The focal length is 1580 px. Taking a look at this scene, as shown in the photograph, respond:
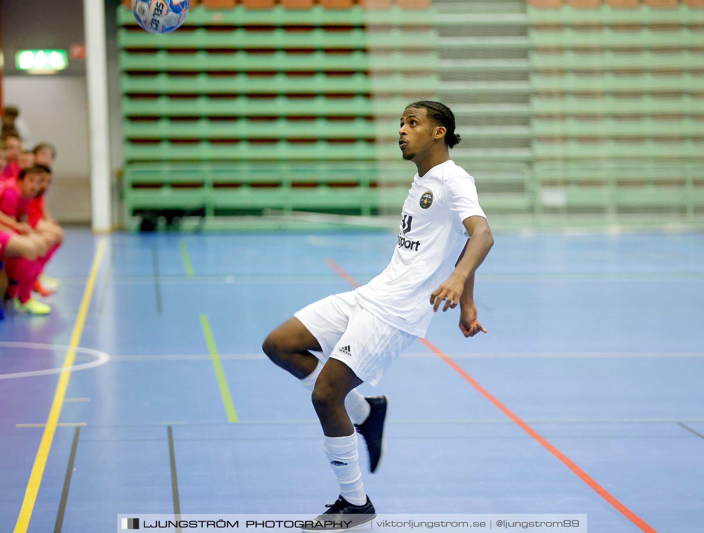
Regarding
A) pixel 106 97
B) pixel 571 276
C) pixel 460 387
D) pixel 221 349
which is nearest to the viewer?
pixel 460 387

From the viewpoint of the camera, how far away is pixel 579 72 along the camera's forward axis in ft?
106

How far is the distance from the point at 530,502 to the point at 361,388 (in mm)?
3825

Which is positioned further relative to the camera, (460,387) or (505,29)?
(505,29)

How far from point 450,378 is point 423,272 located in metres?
4.60

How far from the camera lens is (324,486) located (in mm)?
6652

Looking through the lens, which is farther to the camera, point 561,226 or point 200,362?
point 561,226

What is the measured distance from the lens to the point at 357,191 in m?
34.1

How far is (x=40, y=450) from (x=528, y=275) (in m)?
13.1

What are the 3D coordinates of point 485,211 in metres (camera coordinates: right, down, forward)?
(2.70, -1.12, 32.06)

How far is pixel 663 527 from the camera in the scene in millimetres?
5871

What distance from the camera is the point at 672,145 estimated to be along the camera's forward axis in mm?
32656

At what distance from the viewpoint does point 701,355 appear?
1171cm

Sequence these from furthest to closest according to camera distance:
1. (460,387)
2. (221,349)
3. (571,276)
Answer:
1. (571,276)
2. (221,349)
3. (460,387)

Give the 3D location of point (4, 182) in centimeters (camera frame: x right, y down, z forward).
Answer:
(-323, -79, 1474)

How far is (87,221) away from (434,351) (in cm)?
2516

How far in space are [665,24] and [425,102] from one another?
27.1 meters

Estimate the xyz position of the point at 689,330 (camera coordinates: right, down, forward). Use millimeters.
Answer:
(2884, 549, 13516)

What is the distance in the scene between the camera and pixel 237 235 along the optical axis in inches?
1217

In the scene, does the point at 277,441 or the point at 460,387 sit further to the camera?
the point at 460,387

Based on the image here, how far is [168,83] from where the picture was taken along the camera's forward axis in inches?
1328

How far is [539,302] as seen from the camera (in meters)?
16.3

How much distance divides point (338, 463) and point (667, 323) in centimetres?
878
